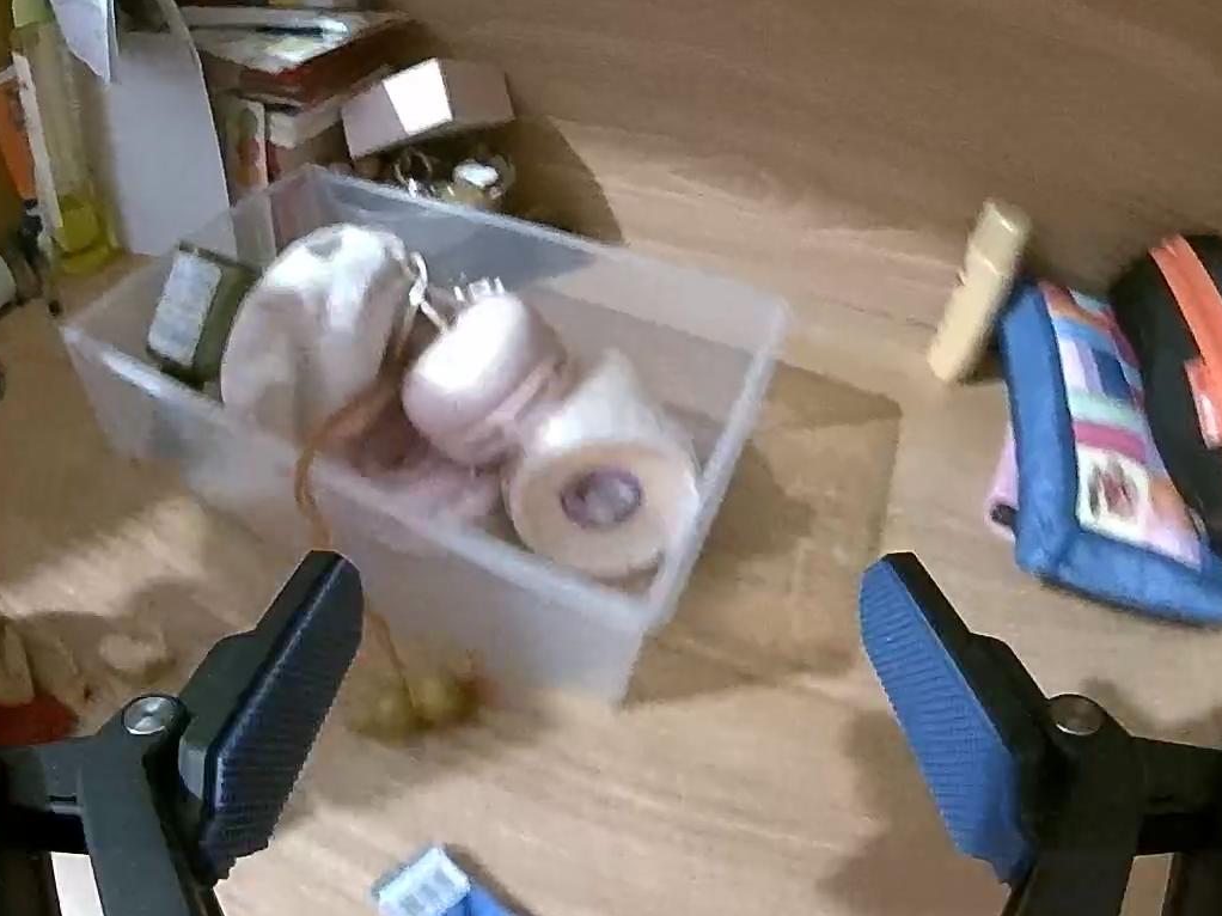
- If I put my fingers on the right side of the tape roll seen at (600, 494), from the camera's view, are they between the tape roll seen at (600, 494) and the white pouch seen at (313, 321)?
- No.
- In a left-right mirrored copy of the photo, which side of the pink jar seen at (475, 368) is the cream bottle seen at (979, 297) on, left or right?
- Left.
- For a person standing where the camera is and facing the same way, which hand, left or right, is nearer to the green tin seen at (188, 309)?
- Left.
